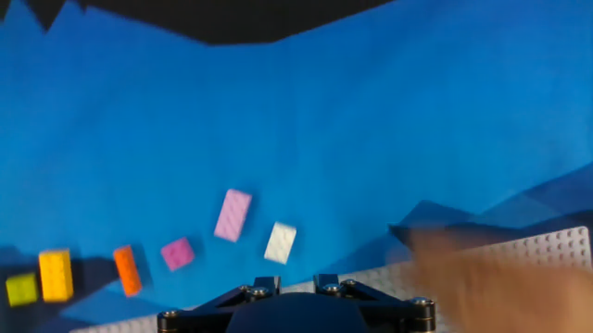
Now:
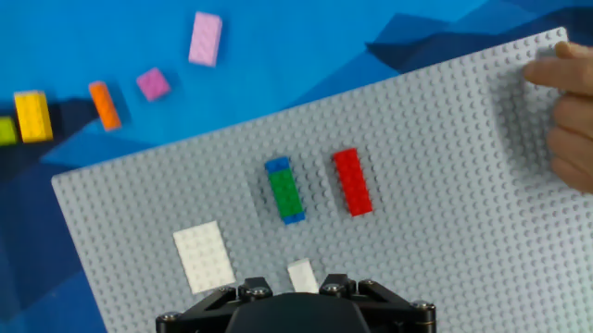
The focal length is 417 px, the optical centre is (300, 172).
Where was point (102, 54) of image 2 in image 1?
[129, 218]
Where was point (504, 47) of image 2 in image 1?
[525, 241]
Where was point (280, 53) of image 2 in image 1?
[304, 229]
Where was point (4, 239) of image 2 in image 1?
out of view
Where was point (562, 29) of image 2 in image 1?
[585, 228]
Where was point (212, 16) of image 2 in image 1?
[243, 194]
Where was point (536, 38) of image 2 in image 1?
[557, 234]
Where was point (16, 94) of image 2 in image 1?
[41, 253]
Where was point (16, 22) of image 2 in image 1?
[45, 181]
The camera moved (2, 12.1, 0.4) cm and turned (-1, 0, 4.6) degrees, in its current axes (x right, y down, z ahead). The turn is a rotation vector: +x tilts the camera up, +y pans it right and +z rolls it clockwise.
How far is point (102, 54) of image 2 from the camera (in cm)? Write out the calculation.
In image 1: (129, 218)
Lens distortion: small
With the camera's turn undone = (129, 218) rotated by (1, 0, -4.6) degrees = (133, 224)
Shift in y = 224 − 54 = 170 px
Pixels from centre = 224 − 172 = 52 px
Depth = (focal length × move down − pixels from centre × move ahead) / shift = (417 × 12.1 − 52 × 0.4) / 170 = (5045.7 − 20.8) / 170 = 5024.9 / 170 = 29.6 cm
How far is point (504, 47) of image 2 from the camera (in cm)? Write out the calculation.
In image 1: (525, 241)
Lens distortion: small
With the camera's turn undone = (525, 241) rotated by (1, 0, -4.6) degrees = (529, 215)
Shift in y = 215 − 47 = 168 px
Pixels from centre = 215 − 172 = 43 px
Depth = (focal length × move down − pixels from centre × move ahead) / shift = (417 × 12.1 − 43 × 0.4) / 168 = (5045.7 − 17.2) / 168 = 5028.5 / 168 = 29.9 cm
